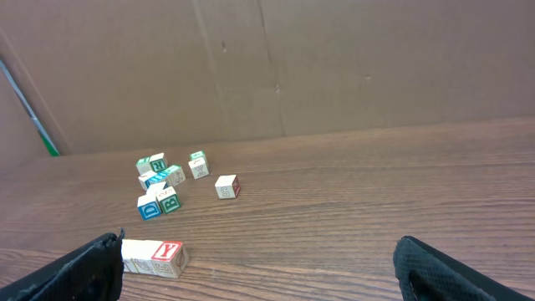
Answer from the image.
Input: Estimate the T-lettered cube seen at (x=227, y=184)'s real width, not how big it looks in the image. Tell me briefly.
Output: Somewhere near 0.040 meters.
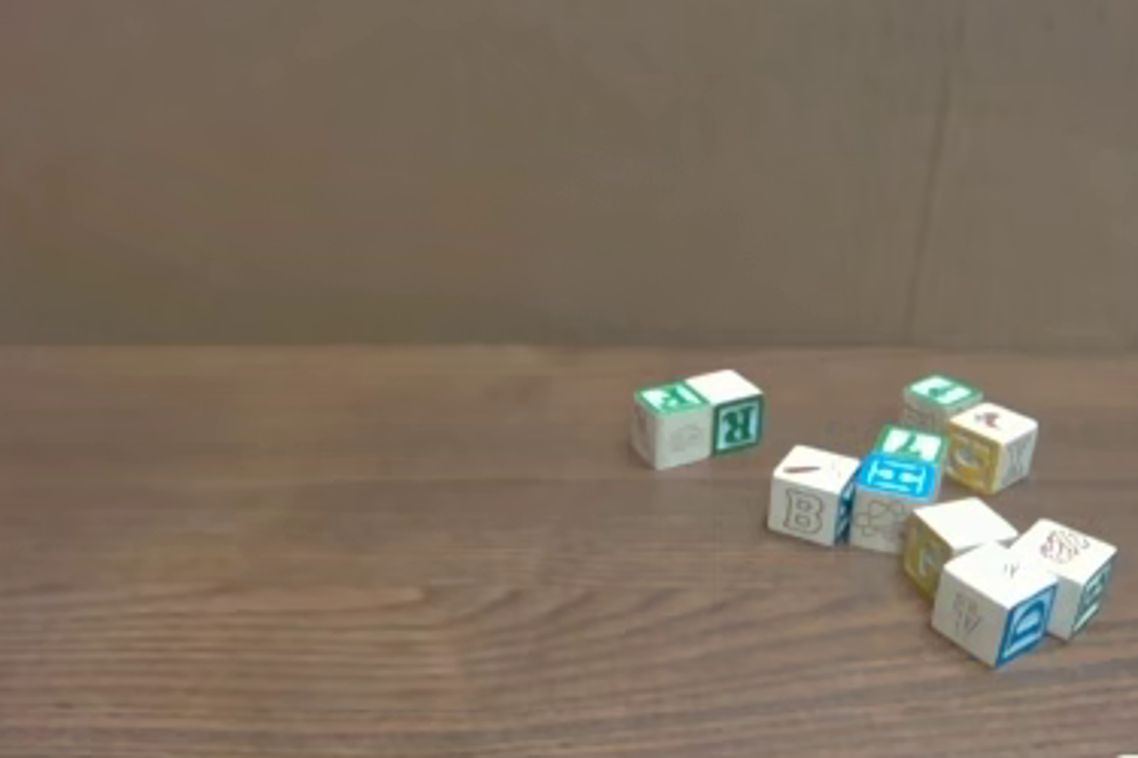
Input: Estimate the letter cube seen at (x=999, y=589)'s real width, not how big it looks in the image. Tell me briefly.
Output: Somewhere near 0.042 meters.
